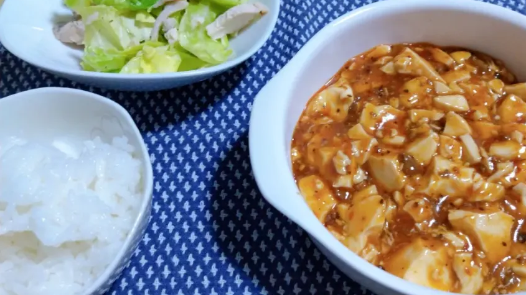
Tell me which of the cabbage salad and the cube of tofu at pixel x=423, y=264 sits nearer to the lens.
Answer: cube of tofu
